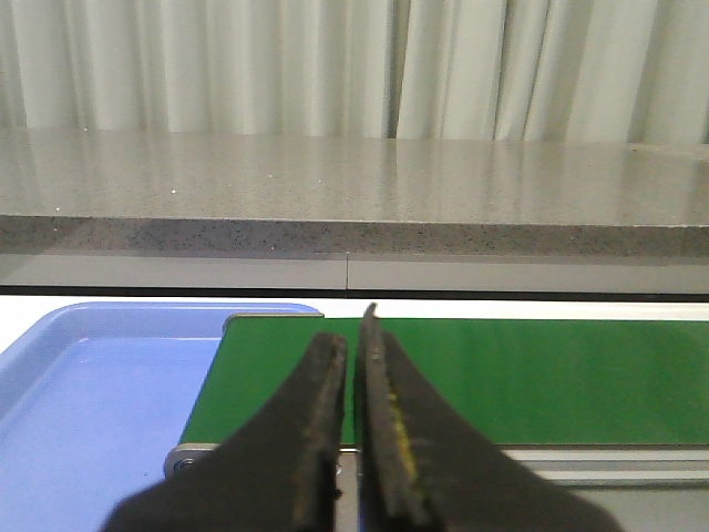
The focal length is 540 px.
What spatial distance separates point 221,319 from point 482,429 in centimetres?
29.5

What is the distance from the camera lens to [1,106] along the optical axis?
109.8cm

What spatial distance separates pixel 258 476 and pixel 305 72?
1.116 m

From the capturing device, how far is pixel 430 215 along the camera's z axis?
0.627 metres

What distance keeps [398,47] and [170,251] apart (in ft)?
2.359

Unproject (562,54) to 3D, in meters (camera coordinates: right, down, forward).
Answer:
(0.421, -0.379, 1.114)

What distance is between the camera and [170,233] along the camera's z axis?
59.6 cm

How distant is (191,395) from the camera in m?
0.445

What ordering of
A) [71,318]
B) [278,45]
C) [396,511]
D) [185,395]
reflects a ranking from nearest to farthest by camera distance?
[396,511] < [185,395] < [71,318] < [278,45]

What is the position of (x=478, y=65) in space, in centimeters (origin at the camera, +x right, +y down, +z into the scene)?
(24.9, -35.6, 110.9)

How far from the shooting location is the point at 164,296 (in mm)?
628

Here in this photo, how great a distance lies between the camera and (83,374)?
18.53 inches

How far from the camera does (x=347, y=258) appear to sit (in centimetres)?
61.6

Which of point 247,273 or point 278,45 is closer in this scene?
point 247,273

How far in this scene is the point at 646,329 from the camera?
0.430 metres

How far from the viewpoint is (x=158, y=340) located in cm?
52.2

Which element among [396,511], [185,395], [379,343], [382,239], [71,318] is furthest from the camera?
[382,239]

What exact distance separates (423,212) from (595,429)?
1.182ft

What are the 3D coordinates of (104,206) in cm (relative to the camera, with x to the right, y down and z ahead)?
(-28.6, -4.0, 62.5)

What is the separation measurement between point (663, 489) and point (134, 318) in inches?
17.54

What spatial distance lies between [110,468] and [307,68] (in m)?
0.897

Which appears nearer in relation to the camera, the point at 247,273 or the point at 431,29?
the point at 247,273

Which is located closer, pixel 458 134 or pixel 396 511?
pixel 396 511
